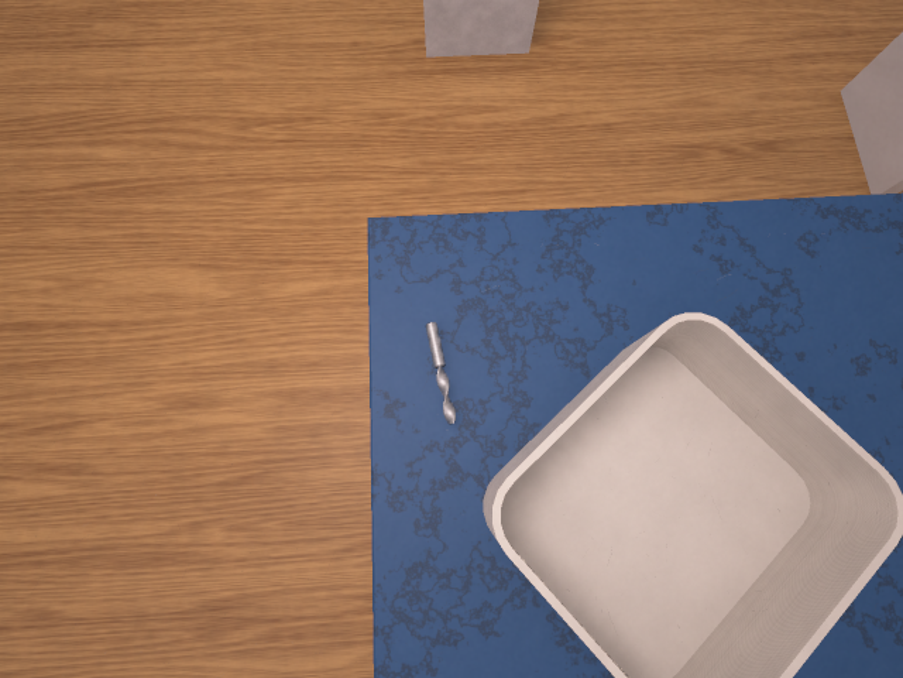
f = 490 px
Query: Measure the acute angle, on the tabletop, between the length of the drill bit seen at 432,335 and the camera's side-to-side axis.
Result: 78°.
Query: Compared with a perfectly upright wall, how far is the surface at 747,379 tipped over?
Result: 0°.
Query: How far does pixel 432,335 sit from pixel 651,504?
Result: 228 mm.
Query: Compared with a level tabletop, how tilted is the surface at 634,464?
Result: 0°.
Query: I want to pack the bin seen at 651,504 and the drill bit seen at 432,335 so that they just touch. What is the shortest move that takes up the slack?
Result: 54 mm.
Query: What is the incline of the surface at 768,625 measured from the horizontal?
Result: 90°.
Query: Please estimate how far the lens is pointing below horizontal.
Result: 76°.
